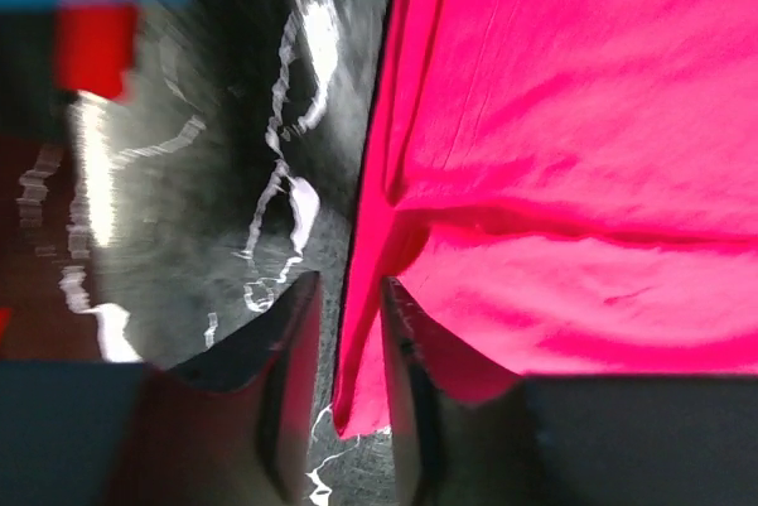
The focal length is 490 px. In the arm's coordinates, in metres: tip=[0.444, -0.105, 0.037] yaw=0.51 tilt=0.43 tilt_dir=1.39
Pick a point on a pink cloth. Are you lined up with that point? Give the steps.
Pink cloth: pixel (560, 198)
Going straight down, the gripper lands at: (335, 251)
Error right in the image ≈ 0.082 m
Error up in the image ≈ 0.011 m
Image right, in the arm's axes = (cos(yaw), sin(yaw)) = (cos(0.51), sin(0.51)) = (0.873, 0.488)
Image up, in the arm's axes = (-sin(yaw), cos(yaw)) = (-0.488, 0.873)
Move = error right × image right + error up × image up = 0.082 × (0.873, 0.488) + 0.011 × (-0.488, 0.873) = (0.066, 0.050) m
Goal = tip + move = (0.444, -0.105) + (0.066, 0.050) = (0.510, -0.055) m
Length of the move = √(0.066² + 0.050²) = 0.083 m
Lined up (within 0.02 m)? 0.083 ≥ 0.02, so no
